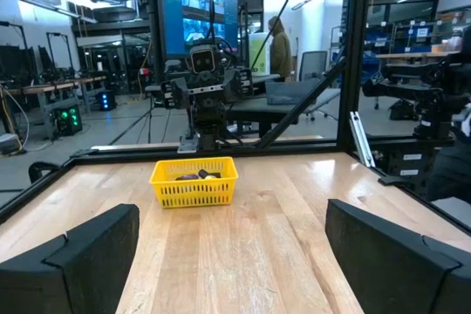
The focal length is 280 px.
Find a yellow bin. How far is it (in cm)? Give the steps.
Location: (187, 193)
Edge pixels: (153, 185), (235, 180)
Size in the image = √((235 − 153)² + (185 − 180)²) = 82 px
Physical size ≈ 14.0 cm
Depth = focal length × physical size ÷ size in the image = 280 × 14.0 ÷ 82 = 47.8 cm
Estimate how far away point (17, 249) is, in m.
0.416
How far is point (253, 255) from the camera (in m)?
0.371
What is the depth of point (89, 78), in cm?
472.5
